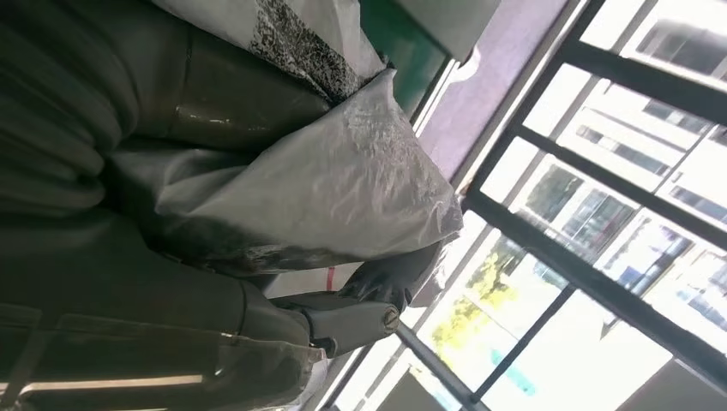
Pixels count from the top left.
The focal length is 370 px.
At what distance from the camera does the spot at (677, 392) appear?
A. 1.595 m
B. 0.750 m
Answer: A.
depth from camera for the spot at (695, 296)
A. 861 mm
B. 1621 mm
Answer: B.
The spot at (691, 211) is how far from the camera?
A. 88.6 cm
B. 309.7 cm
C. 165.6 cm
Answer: C.
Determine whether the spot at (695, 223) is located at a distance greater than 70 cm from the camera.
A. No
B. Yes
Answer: B.
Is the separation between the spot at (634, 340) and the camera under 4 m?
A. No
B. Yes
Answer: B.
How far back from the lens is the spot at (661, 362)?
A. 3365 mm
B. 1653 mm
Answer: B.
